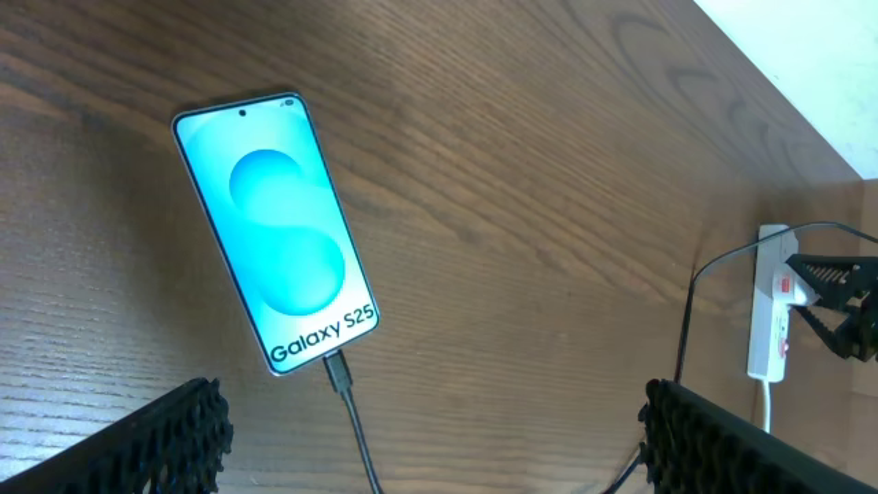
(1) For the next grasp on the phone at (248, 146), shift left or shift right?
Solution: Left.
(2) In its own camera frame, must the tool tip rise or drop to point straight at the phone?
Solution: Up.
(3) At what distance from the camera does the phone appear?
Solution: Approximately 9.3 inches.
